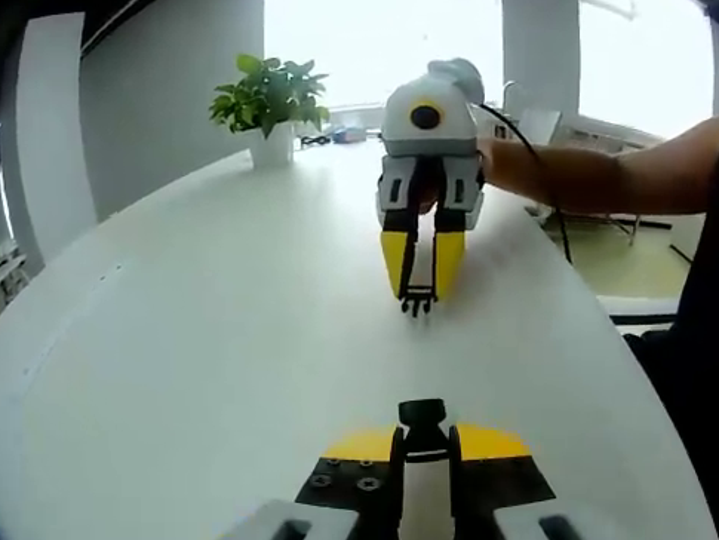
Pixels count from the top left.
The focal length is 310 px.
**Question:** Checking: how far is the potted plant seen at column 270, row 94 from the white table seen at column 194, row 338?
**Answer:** 0.763 m

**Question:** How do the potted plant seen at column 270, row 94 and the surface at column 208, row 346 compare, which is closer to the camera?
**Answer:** the surface at column 208, row 346

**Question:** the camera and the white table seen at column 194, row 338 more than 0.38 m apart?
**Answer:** no

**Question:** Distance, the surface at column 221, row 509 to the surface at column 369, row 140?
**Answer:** 1.238 m

